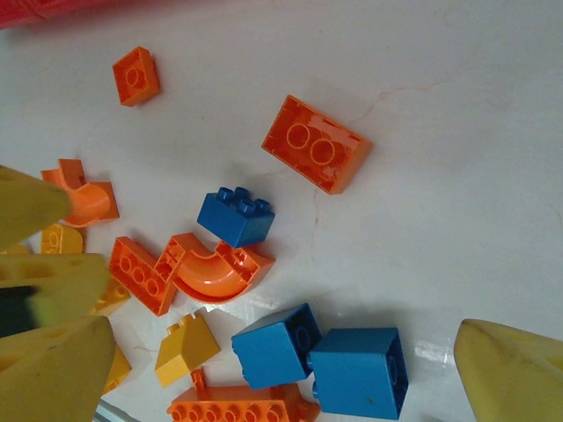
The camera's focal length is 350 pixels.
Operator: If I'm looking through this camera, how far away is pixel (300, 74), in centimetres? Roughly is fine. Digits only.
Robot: 20
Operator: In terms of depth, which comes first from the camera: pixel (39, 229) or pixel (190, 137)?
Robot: pixel (39, 229)
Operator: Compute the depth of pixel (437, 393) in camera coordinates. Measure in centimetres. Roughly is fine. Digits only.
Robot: 17
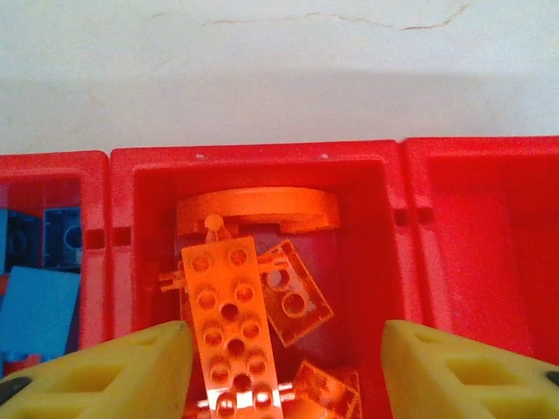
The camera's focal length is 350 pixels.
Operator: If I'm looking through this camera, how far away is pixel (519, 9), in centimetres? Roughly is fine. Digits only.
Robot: 27
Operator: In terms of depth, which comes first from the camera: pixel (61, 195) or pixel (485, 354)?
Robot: pixel (485, 354)
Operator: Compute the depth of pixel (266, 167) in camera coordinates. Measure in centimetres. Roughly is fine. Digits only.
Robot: 15
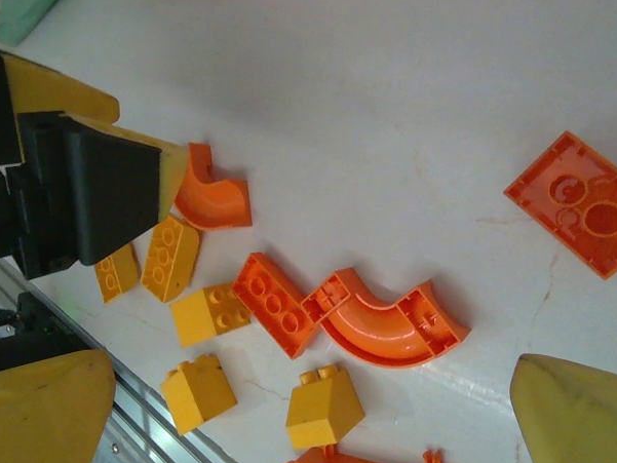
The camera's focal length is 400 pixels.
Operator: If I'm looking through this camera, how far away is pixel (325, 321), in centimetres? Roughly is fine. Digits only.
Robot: 23
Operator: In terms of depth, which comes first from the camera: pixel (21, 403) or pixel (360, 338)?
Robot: pixel (21, 403)
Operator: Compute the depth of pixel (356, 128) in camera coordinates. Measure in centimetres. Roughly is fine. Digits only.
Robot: 22
